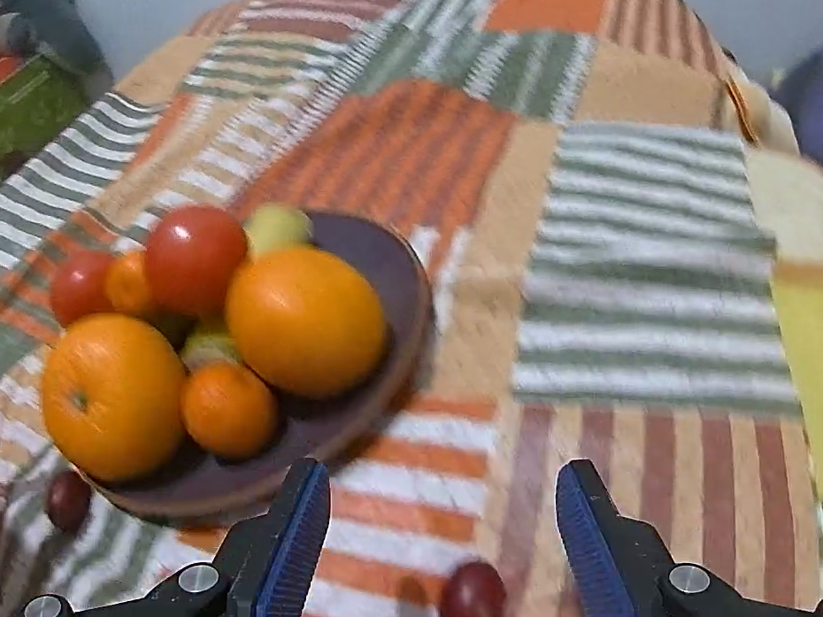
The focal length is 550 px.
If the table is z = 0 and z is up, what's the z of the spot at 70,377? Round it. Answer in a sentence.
Its height is 2 inches.
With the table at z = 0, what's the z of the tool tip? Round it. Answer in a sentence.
The tips are 2 inches up.
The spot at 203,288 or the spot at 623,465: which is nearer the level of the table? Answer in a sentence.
It's the spot at 623,465.
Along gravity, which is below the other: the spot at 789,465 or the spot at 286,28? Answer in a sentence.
The spot at 789,465 is lower.
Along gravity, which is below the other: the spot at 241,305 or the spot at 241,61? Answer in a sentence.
The spot at 241,61 is lower.
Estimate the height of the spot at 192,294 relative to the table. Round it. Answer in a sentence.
It's 2 inches up.
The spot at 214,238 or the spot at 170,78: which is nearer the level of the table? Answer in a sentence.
It's the spot at 170,78.
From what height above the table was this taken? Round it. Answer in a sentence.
It's 7 inches up.
